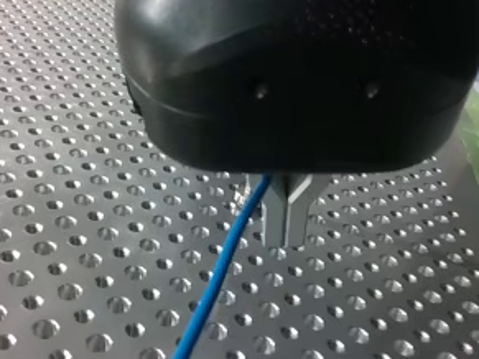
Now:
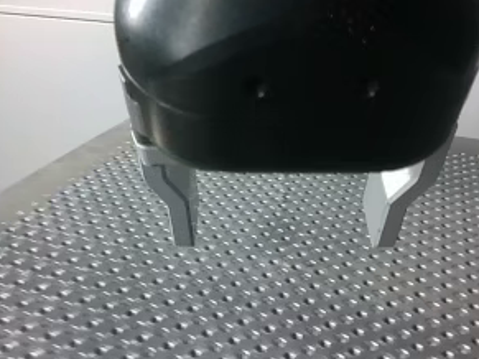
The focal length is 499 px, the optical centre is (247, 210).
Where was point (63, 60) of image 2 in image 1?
out of view
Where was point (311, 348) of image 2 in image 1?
out of view
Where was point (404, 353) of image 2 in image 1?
out of view
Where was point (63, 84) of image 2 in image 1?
out of view
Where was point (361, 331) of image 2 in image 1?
out of view
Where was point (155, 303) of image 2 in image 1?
out of view
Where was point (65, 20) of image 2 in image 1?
out of view
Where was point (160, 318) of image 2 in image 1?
out of view
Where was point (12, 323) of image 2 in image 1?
out of view
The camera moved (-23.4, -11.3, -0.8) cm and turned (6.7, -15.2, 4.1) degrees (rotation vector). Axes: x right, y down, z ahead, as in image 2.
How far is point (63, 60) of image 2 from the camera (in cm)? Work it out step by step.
In image 1: out of view, so can't triangulate
Depth by eye ≈ 141.1 cm
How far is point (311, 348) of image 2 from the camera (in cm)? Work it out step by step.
In image 1: out of view, so can't triangulate
Depth by eye ≈ 34.5 cm
